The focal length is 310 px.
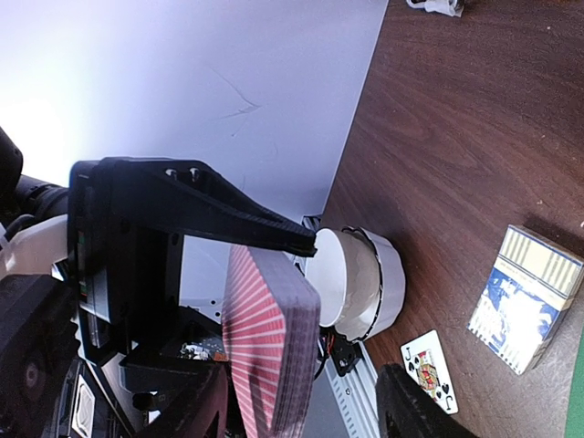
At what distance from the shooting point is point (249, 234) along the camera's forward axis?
0.365ft

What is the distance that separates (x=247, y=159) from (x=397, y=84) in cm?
28.5

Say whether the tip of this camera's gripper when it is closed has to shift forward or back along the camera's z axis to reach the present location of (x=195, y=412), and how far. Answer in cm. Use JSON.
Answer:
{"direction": "back", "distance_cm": 3.1}

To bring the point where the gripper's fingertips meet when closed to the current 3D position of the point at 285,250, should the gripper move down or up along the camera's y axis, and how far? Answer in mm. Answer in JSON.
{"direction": "up", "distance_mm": 42}

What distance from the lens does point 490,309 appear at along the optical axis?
0.196 meters

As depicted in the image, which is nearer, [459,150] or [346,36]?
[459,150]

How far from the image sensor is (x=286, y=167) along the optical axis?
0.556 meters

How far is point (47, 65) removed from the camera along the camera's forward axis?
0.345 m

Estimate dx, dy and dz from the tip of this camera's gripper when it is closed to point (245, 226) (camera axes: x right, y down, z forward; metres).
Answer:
(-0.020, -0.051, 0.019)

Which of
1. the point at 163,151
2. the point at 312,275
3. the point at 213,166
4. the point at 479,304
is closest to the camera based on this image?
the point at 479,304

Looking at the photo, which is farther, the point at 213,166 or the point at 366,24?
the point at 213,166

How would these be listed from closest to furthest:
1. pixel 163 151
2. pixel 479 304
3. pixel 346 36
pixel 479 304, pixel 346 36, pixel 163 151

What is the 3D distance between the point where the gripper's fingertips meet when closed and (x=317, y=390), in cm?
48.9

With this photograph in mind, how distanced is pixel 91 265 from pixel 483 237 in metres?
0.273

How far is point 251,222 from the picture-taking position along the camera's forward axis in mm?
111

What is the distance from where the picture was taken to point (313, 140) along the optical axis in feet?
1.736

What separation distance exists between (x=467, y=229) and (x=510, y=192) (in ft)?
0.183

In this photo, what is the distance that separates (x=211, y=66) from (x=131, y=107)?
0.146 metres

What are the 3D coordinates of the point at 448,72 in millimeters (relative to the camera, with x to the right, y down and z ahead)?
(157, -149, 269)

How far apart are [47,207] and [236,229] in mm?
106

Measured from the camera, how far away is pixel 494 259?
0.713 feet

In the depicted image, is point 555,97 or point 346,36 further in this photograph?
point 346,36

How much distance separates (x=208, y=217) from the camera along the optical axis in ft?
0.355

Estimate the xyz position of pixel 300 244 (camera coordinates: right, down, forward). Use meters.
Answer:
(0.002, 0.010, 0.118)

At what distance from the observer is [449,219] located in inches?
10.66

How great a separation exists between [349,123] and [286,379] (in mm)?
497

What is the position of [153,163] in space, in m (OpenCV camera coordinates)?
(-0.059, -0.022, 0.117)
